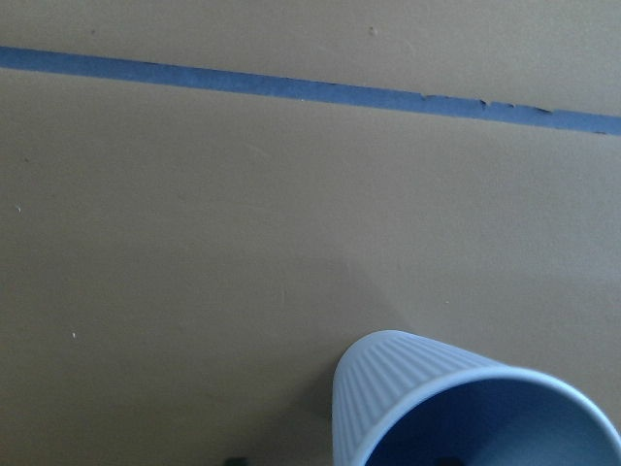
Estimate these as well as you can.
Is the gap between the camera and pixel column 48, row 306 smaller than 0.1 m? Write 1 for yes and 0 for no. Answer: 0
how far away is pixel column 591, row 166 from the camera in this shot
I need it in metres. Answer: Measured from the camera, pixel column 591, row 166 is 0.233 m away.
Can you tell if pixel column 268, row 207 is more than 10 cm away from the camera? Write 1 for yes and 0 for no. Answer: 1
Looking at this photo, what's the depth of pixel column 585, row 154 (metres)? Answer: Pixel column 585, row 154 sits 0.233 m from the camera.
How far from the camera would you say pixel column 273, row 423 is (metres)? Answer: In this image, the depth of pixel column 273, row 423 is roughly 0.219 m.
